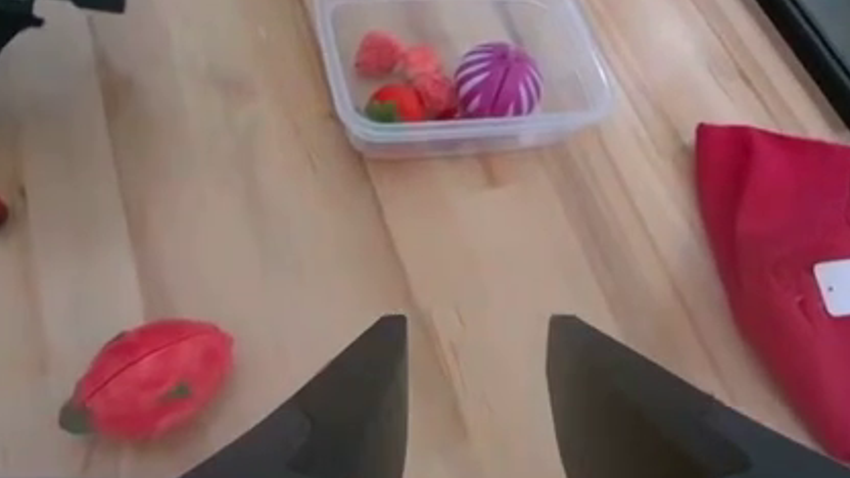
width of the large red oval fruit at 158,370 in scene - 0.058 meters
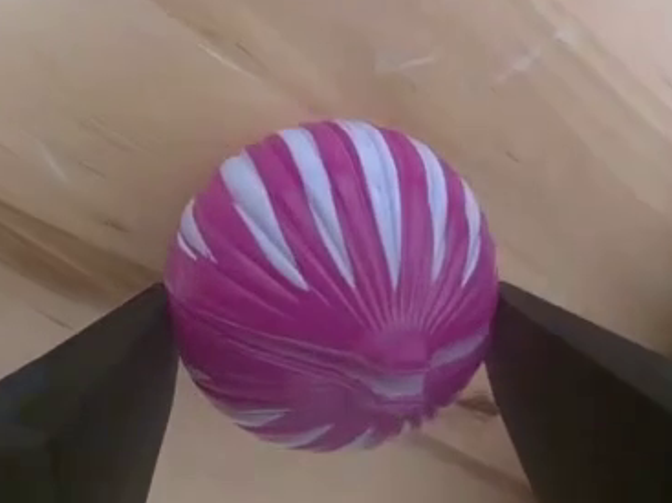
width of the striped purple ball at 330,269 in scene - 0.051 meters
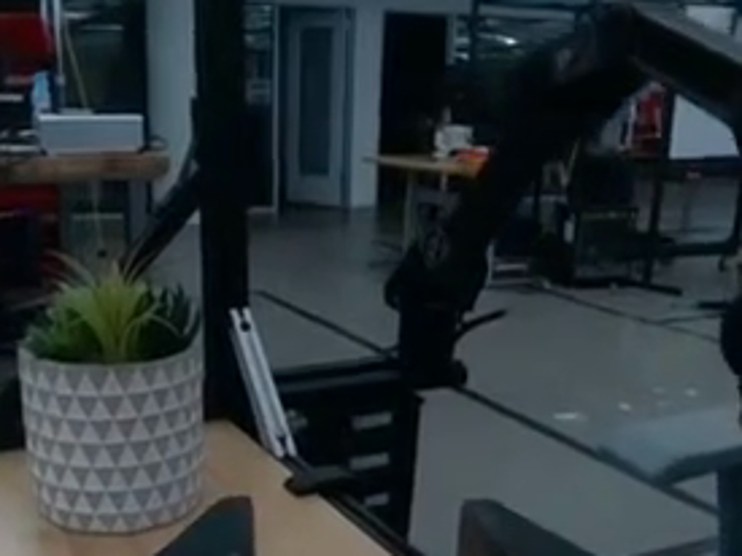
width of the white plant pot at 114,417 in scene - 0.126 meters
